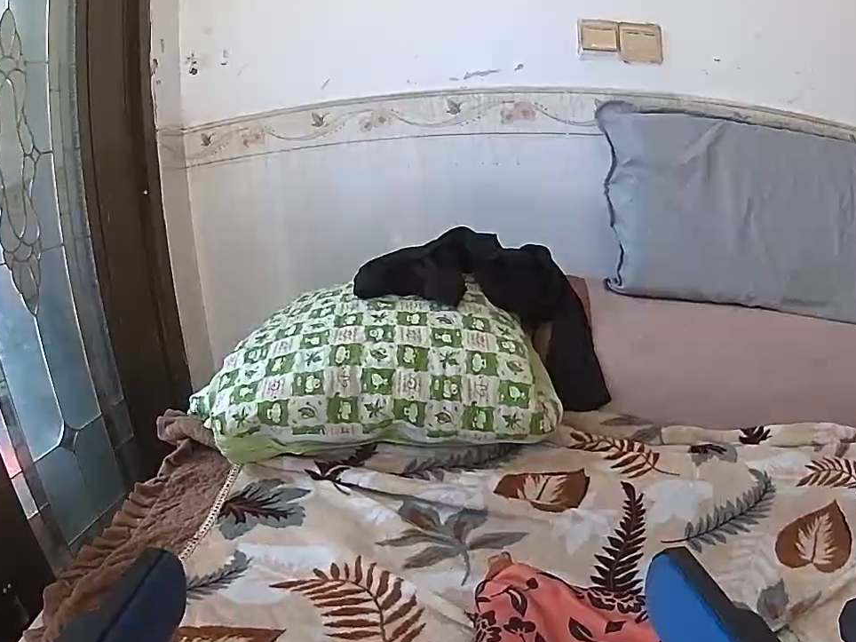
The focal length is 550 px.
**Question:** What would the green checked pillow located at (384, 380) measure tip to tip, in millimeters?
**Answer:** Maybe 501 mm.

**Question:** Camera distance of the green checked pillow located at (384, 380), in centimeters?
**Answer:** It's 75.8 cm away.

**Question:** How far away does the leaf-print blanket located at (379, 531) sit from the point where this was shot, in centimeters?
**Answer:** 66.3 cm from the camera.

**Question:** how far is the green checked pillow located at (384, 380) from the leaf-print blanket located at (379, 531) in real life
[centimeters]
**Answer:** Roughly 21.2 cm in a straight line.

